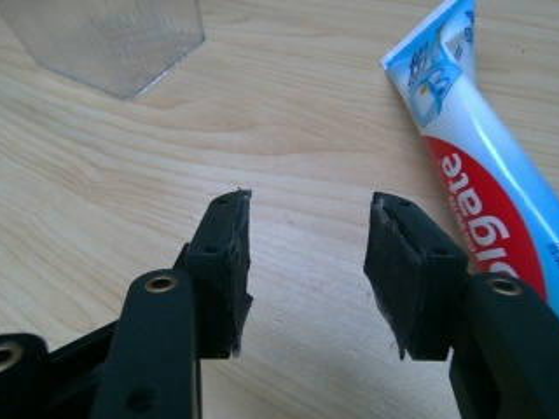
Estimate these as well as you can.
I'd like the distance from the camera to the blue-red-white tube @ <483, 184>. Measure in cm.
13.5
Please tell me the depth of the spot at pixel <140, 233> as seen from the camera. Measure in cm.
17.6
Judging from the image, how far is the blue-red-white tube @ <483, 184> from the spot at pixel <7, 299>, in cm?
19.8
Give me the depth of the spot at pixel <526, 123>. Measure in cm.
19.7
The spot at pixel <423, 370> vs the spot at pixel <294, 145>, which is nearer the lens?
spot at pixel <423, 370>
